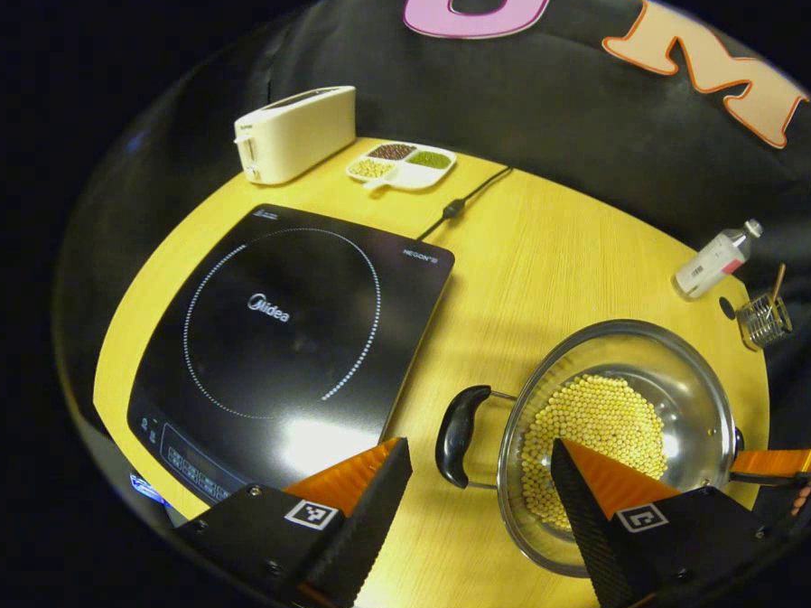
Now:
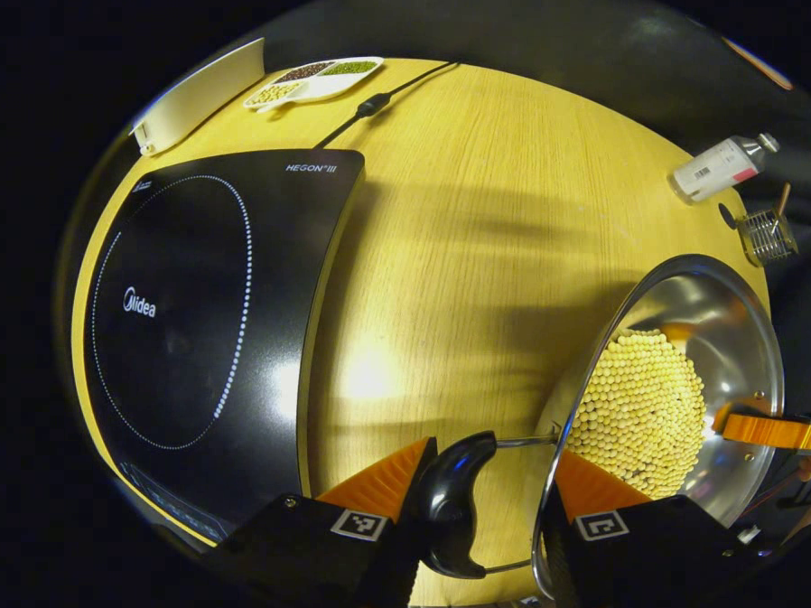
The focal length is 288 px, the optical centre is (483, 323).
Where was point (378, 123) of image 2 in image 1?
[455, 225]
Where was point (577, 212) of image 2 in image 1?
[591, 311]
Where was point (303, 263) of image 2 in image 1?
[411, 324]
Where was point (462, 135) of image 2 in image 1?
[513, 246]
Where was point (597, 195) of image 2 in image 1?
[608, 297]
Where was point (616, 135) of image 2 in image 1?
[630, 243]
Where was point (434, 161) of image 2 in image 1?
[493, 265]
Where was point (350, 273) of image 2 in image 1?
[430, 338]
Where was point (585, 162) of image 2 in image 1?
[602, 269]
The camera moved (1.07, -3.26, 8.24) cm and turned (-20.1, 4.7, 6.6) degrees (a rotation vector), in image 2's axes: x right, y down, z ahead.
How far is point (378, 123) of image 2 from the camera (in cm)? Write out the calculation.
Match in image 1: (455, 225)
Lens distortion: too large to triangulate
Estimated depth ≈ 19.2 cm
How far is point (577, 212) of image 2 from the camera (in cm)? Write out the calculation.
Match in image 1: (591, 311)
Lens distortion: too large to triangulate
Estimated depth ≈ 22.7 cm
